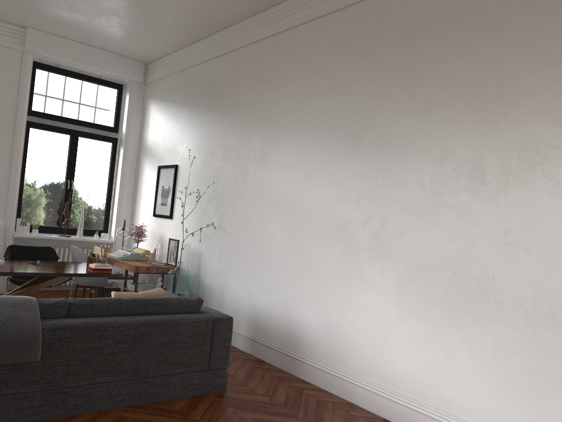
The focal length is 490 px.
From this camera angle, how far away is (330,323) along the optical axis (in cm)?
456

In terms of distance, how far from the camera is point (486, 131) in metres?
3.52

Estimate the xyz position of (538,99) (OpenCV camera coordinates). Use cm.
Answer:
(172, -81, 325)

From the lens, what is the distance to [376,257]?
4.20m

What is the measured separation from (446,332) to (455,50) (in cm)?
216

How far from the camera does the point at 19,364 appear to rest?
3.17 meters

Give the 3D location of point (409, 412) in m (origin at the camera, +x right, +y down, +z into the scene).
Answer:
(1.00, 1.49, 3.80)

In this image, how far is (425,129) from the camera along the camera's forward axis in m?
3.92

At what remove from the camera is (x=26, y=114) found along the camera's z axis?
741cm

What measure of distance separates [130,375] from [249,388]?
114 centimetres

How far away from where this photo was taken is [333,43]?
4.85 meters

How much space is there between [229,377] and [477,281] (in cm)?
242

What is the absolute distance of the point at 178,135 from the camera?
7360mm

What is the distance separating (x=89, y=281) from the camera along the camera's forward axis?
6503 mm

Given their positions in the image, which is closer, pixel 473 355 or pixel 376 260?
pixel 473 355

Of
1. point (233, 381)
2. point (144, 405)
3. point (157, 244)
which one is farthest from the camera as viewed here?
point (157, 244)

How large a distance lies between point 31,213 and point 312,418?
238 inches

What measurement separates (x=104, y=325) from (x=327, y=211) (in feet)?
7.44

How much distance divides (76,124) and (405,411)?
22.5 ft

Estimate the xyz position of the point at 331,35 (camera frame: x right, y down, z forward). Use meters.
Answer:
(0.51, -1.86, 4.88)

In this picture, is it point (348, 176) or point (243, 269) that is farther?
point (243, 269)

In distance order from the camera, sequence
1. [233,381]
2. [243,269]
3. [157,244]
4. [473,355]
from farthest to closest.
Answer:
[157,244] → [243,269] → [233,381] → [473,355]

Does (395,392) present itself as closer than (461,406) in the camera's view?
No
